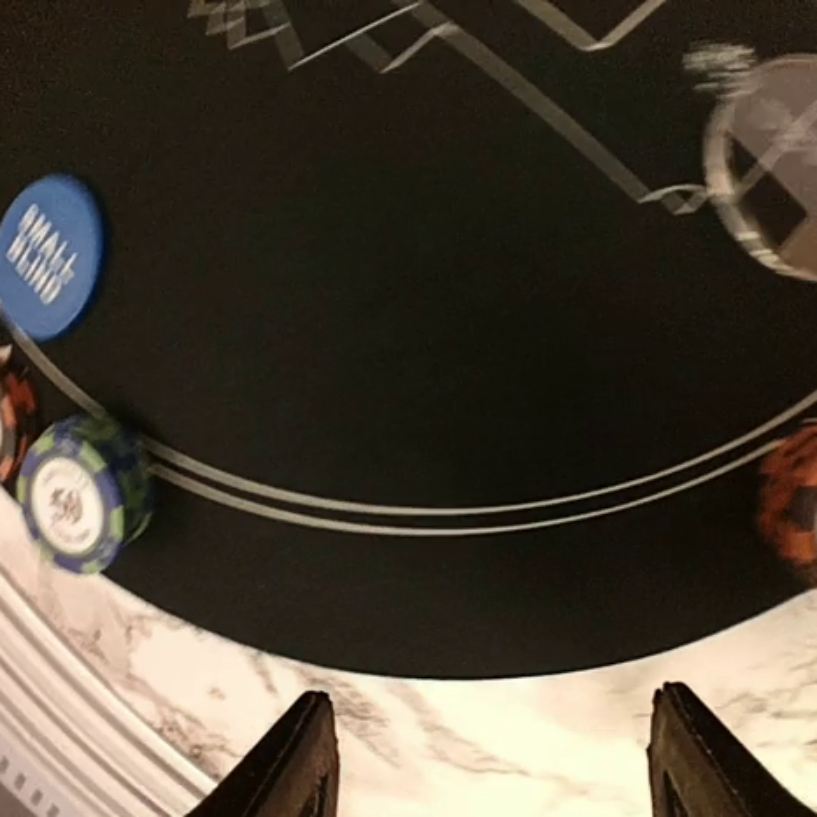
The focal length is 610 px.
Question: Distance from the end of the fingers to the blue chip near (49,246), please. I need it in millimeters.
Answer: ~172 mm

